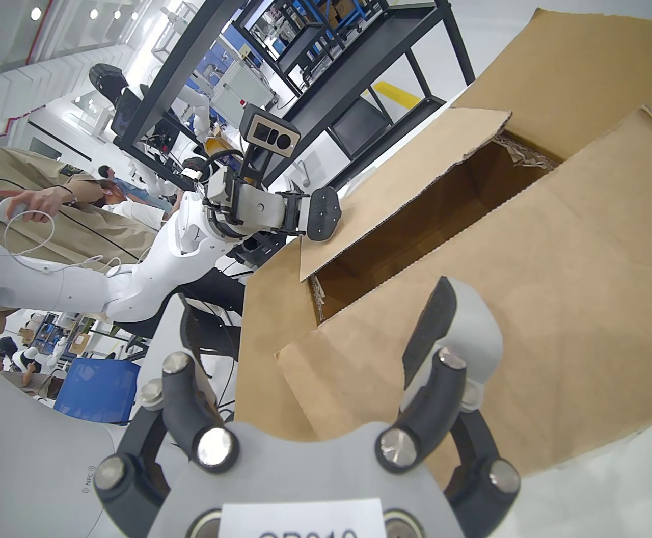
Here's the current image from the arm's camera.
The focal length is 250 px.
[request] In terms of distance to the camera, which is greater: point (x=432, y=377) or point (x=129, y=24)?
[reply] Point (x=129, y=24).
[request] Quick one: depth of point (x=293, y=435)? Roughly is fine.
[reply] 0.20m.
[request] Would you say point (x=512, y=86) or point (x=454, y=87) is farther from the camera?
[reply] Point (x=454, y=87).
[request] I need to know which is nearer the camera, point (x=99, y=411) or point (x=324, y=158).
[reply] Point (x=99, y=411).
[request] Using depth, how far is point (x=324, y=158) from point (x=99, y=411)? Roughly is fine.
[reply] 2.04m.
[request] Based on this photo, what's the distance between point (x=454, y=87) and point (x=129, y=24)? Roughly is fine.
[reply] 5.40m.
